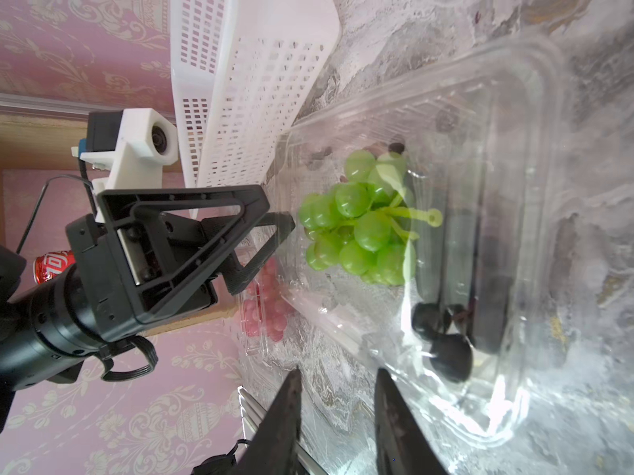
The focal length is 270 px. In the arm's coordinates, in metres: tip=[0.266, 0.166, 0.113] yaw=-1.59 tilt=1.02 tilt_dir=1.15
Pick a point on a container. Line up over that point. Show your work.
Container: pixel (472, 113)
Where the gripper would land: (487, 316)
Offset right in the image ~ -0.014 m
Offset up in the image ~ 0.107 m
Image right, in the arm's axes = (cos(yaw), sin(yaw)) = (cos(-1.59), sin(-1.59)) = (-0.019, -1.000)
Image up, in the arm's axes = (-sin(yaw), cos(yaw)) = (1.000, -0.019)
Move = offset right * image right + offset up * image up = -0.014 * (-0.019, -1.000) + 0.107 * (1.000, -0.019) = (0.107, 0.012) m
Target = tip + move = (0.266, 0.166) + (0.107, 0.012) = (0.373, 0.178) m
Length of the move = sqrt(0.107**2 + 0.012**2) = 0.108 m
Lined up to begin with (within 0.02 m)? 0.108 >= 0.02, so no
